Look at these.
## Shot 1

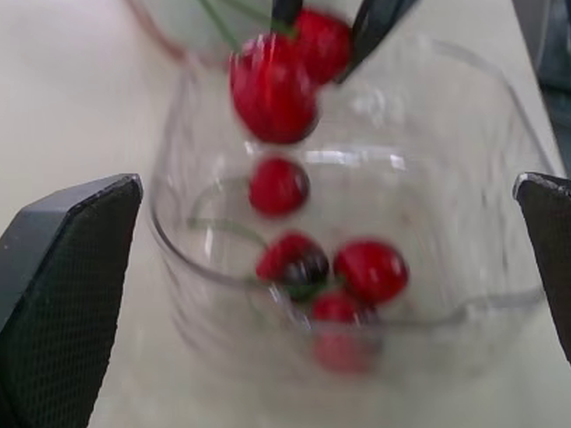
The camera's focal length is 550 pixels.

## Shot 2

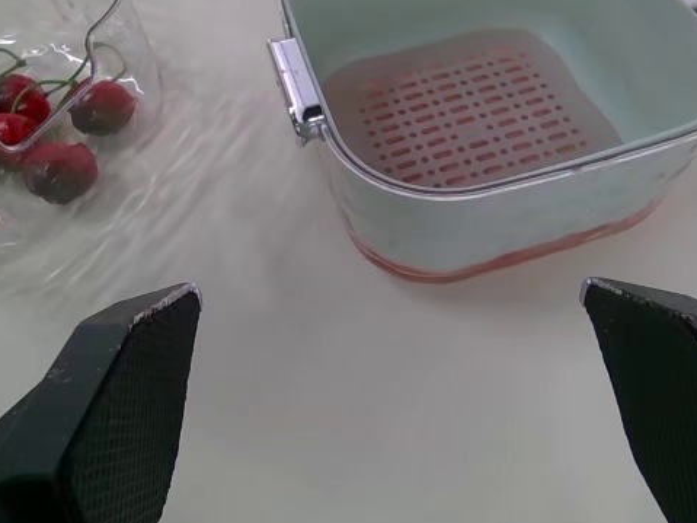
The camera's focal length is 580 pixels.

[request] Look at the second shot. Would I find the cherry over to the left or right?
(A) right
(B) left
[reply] B
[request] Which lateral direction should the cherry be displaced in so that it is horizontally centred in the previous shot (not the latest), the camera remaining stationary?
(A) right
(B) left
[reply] B
